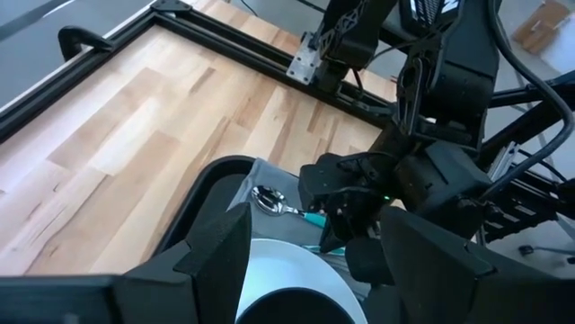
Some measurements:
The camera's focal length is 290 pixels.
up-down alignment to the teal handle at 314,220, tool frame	Down 17.0 cm.
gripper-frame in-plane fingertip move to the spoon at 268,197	Left 4.3 cm / down 13.5 cm.
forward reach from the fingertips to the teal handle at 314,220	28.3 cm.
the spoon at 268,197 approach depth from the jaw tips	28.6 cm.
